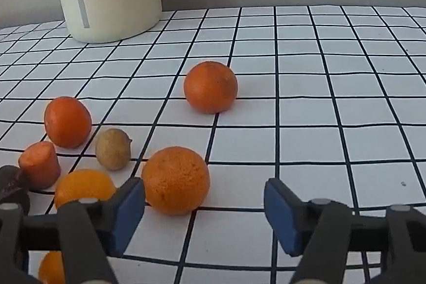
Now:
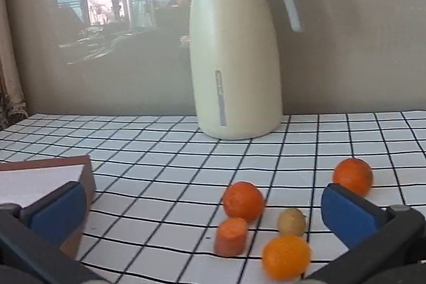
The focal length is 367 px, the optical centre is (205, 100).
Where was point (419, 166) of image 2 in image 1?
[310, 73]
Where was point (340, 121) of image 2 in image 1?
[230, 16]
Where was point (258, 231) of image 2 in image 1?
[81, 157]
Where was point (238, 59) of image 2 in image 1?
out of view
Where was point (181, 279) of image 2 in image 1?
out of view
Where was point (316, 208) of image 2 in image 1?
[158, 126]
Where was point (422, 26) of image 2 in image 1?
out of view
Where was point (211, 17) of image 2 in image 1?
out of view
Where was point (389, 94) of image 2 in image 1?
out of view
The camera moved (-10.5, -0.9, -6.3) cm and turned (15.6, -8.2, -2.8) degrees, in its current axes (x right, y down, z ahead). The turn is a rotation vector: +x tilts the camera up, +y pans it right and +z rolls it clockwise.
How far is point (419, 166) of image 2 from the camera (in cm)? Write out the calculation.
Same point in image 1: (310, 73)
Lens distortion: too large to triangulate
Estimated depth ≈ 36.5 cm
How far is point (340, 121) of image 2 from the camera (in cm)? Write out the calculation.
Same point in image 1: (230, 16)
Lens distortion: too large to triangulate
Estimated depth ≈ 53.6 cm
